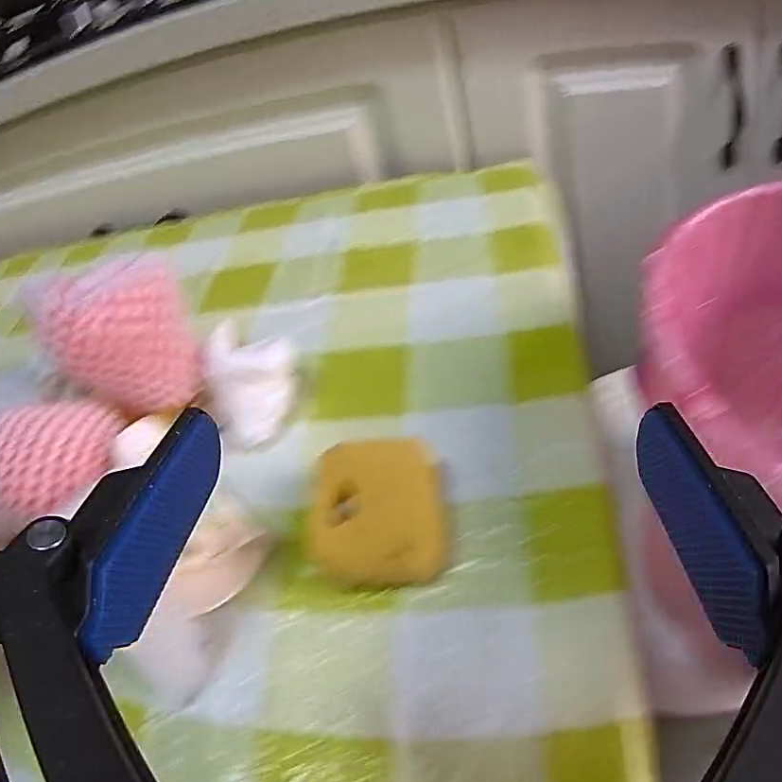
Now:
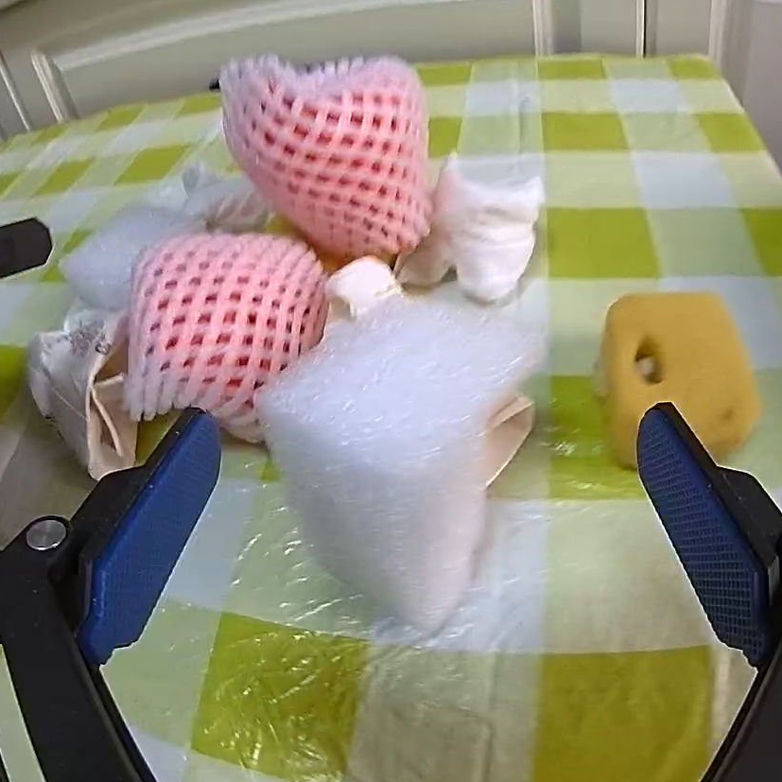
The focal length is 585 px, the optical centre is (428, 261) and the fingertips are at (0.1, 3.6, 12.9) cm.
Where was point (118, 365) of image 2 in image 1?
out of view
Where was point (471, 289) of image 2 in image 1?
[233, 438]
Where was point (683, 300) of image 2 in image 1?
[384, 446]
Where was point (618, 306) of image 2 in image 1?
[328, 454]
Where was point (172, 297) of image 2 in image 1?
[4, 456]
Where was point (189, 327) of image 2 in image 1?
[14, 479]
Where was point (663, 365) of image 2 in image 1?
[359, 505]
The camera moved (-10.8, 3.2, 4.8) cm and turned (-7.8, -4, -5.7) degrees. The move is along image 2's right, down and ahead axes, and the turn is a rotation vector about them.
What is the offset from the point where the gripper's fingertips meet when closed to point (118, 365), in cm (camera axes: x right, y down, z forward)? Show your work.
Same point in image 1: out of view, so can't triangulate
Depth by eye ≈ 21.1 cm
Right of the camera ≈ -12.6 cm
Down from the camera ≈ 4.2 cm
Offset = (right, down, depth) − fingertips = (-12.6, 4.2, 21.1) − (0.1, 3.6, 12.9) = (-12.7, 0.6, 8.2) cm
Is that point where the fingertips would close? no
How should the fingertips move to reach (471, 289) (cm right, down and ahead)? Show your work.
Same point in image 1: (233, 438)
Lens distortion: too large to triangulate
Depth by eye ≈ 26.5 cm
Right of the camera = (x − centre x) × depth / focal length = (471 − 428) × 26.5 / 585 = 1.9 cm
Down from the camera = (y − centre y) × depth / focal length = (289 − 261) × 26.5 / 585 = 1.3 cm
Offset = (right, down, depth) − fingertips = (1.9, 1.3, 26.5) − (0.1, 3.6, 12.9) = (1.8, -2.3, 13.6) cm
Is that point where the fingertips would close? no
